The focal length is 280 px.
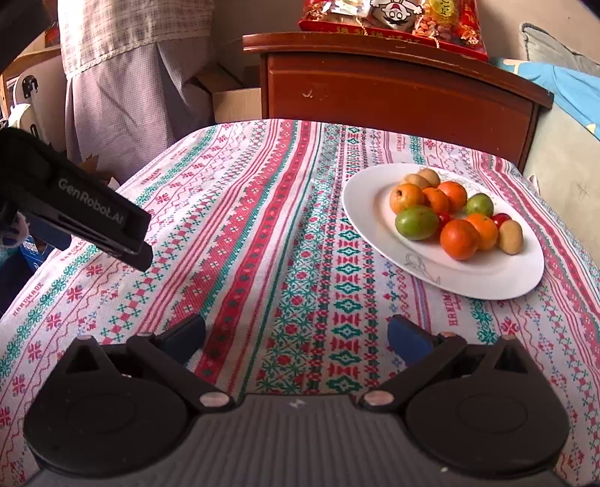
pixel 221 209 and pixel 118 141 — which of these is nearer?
pixel 221 209

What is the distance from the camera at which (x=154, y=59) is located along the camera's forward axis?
1.277 feet

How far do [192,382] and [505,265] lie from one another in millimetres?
237

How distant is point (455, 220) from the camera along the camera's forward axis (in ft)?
0.619

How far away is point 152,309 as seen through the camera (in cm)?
16.2

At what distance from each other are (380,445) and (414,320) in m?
0.129

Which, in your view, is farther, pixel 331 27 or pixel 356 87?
pixel 331 27

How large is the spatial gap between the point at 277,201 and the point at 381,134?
0.723 feet

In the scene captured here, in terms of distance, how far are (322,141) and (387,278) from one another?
0.879 ft

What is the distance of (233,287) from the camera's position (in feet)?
0.590

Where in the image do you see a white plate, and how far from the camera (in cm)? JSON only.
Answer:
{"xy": [375, 240], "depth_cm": 19.4}

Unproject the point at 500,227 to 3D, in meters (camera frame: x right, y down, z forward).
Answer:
(0.180, -0.022, 0.199)

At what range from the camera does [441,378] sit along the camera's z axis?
68 mm

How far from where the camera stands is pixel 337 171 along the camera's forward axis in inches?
12.10

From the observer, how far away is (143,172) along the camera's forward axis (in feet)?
1.071

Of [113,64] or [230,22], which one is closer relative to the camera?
[113,64]

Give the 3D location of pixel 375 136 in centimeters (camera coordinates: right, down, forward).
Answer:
(11.4, -17.0, 37.3)

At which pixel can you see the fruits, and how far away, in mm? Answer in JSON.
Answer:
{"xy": [460, 239], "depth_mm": 181}

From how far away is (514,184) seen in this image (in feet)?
1.038
